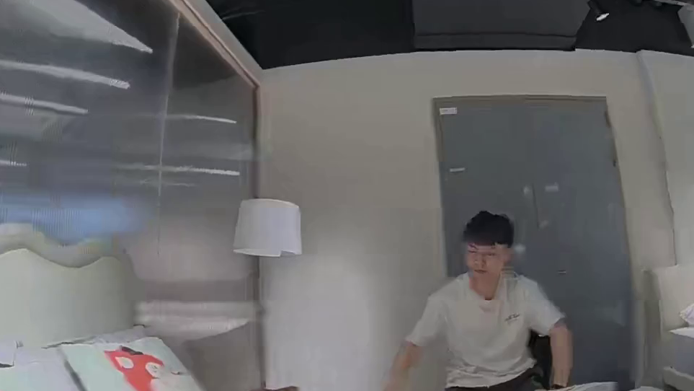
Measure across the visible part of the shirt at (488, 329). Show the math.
Physical span ≈ 49.7 cm
Edge pixels: (446, 283), (526, 371)
Apparent span = sqrt((526 - 446)^2 + (371 - 283)^2) = 119 px
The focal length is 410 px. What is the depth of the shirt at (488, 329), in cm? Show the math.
Distance from the camera = focal length * physical span / apparent span = 410 * 49.7 / 119 = 171.2 cm
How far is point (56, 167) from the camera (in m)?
1.160
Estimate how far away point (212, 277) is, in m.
2.290
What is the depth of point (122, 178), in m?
1.557
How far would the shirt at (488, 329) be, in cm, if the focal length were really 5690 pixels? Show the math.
Distance from the camera = focal length * physical span / apparent span = 5690 * 49.7 / 119 = 2376.4 cm
